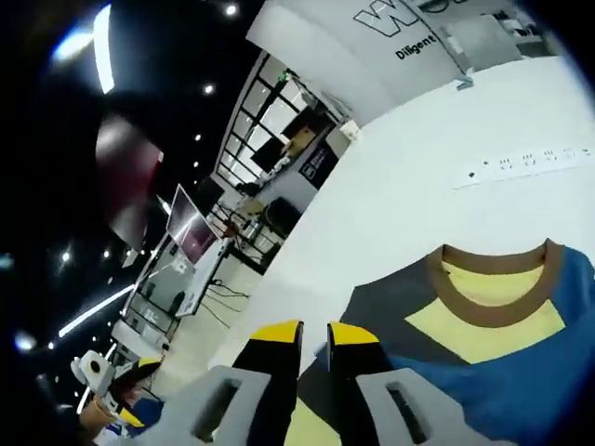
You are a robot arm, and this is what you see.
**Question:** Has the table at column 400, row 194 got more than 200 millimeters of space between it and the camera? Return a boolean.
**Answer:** true

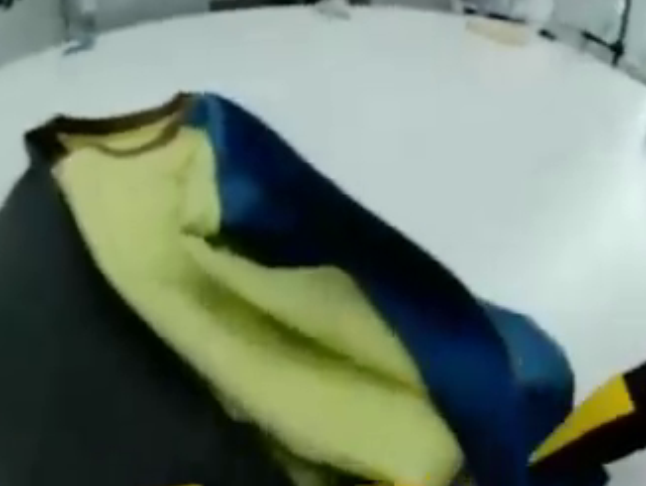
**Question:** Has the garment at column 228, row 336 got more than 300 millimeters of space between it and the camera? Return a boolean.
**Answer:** false

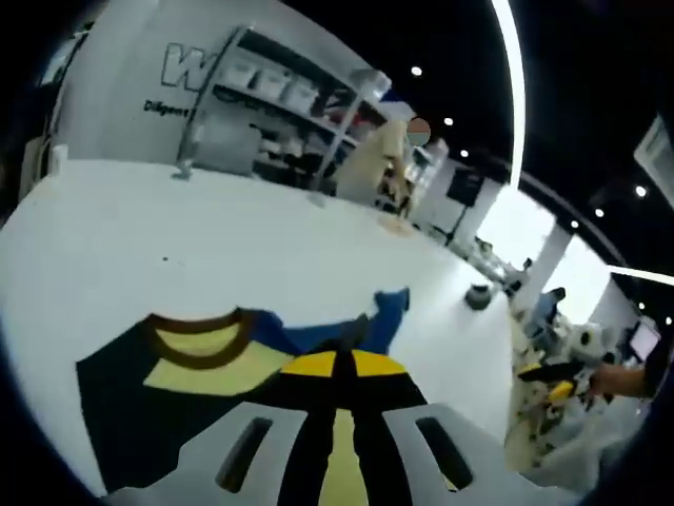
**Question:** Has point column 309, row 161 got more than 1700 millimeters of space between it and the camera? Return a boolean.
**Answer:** true

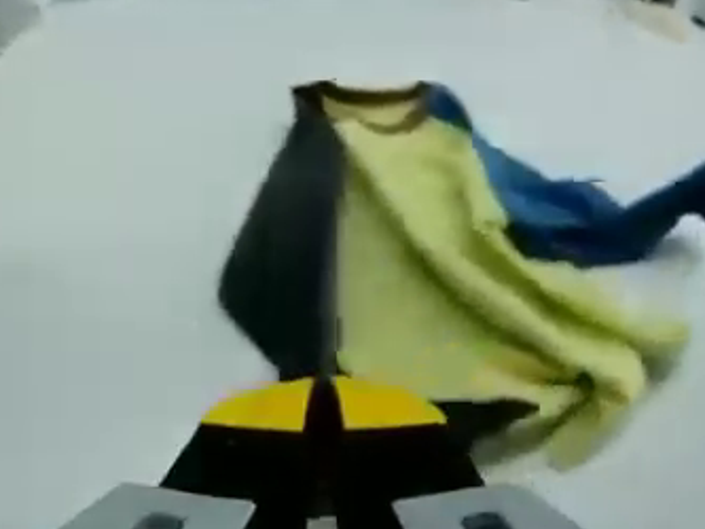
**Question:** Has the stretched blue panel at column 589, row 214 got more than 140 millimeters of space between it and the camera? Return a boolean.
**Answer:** true

